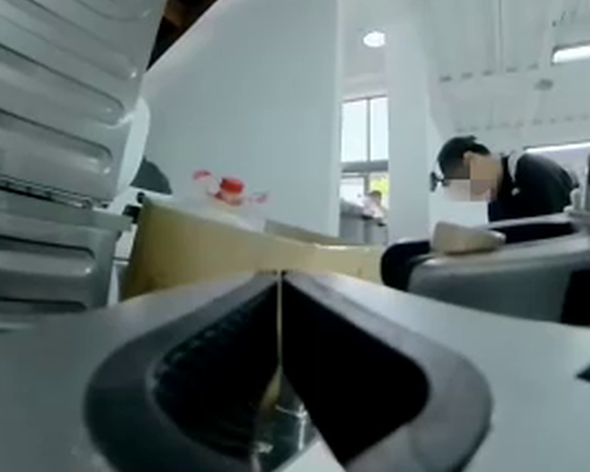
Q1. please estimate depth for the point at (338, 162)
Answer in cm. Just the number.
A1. 126.2

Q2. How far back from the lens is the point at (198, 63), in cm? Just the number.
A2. 159.5

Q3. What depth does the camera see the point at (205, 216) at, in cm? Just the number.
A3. 79.4

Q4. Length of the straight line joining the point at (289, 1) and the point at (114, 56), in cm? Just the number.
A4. 121.2

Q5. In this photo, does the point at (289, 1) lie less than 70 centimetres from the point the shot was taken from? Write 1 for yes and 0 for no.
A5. 0

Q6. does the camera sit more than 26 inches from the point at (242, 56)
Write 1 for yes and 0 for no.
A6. 1

